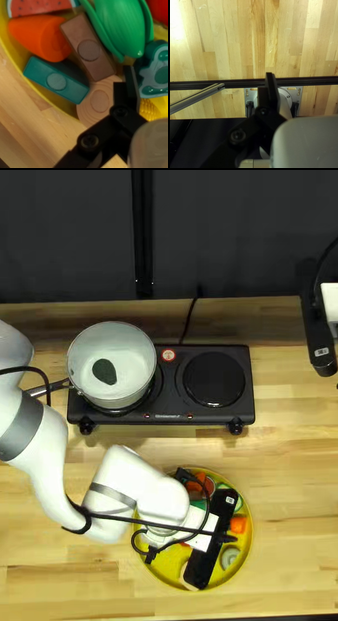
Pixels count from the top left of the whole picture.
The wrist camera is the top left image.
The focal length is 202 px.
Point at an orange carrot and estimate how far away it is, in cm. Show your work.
Location: (39, 37)
Endpoints: (36, 14), (42, 58)
Size in pixels = sqrt((42 - 36)**2 + (58 - 14)**2) = 44 px
Physical size ~ 3.1 cm
Depth = focal length * physical size / size in pixels = 202 * 3.1 / 44 = 14.2 cm
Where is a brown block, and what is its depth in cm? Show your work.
Location: (87, 48)
Endpoints: (71, 19), (105, 78)
Size in pixels = sqrt((105 - 71)**2 + (78 - 19)**2) = 68 px
Physical size ~ 4.9 cm
Depth = focal length * physical size / size in pixels = 202 * 4.9 / 68 = 14.6 cm
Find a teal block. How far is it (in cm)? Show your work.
Location: (56, 81)
Endpoints: (29, 59), (88, 91)
Size in pixels = sqrt((88 - 29)**2 + (91 - 59)**2) = 67 px
Physical size ~ 5.1 cm
Depth = focal length * physical size / size in pixels = 202 * 5.1 / 67 = 15.4 cm
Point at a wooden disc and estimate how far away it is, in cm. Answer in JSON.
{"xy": [98, 101], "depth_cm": 16.4}
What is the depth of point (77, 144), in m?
0.093
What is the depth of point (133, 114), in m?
0.101
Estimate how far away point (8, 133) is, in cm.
23.4
